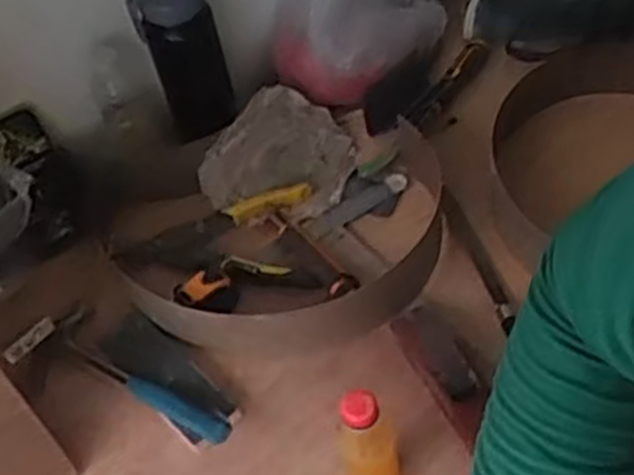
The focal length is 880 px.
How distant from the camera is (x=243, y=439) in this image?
867 mm

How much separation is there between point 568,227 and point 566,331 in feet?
0.171

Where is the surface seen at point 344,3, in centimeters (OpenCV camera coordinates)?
(3.5, -29.4, 111.8)

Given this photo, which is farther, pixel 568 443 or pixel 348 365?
pixel 348 365

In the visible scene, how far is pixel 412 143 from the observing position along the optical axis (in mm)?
1034

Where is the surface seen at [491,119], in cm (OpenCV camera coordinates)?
(21.5, -14.6, 107.5)

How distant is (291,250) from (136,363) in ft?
0.677

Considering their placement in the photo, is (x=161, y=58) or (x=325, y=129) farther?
(x=325, y=129)

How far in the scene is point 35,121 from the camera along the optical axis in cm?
102.4

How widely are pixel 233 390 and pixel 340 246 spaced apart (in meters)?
0.209

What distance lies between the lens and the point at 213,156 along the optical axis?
3.443 feet

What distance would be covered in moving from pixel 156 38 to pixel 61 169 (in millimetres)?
193

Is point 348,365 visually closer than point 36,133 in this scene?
Yes

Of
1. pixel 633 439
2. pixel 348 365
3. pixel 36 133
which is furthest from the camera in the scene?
pixel 36 133

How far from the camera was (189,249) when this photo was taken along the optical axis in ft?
3.266

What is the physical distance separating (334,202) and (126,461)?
14.48 inches

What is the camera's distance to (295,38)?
116.0 centimetres

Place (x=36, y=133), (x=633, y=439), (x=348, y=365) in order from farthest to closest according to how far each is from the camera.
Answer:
(x=36, y=133) → (x=348, y=365) → (x=633, y=439)

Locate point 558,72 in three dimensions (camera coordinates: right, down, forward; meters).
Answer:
(0.291, -0.199, 1.051)

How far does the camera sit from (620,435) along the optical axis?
1.406 ft

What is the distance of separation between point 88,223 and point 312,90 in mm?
312

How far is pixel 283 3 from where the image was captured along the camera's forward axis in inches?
43.25

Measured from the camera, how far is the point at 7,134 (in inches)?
39.73
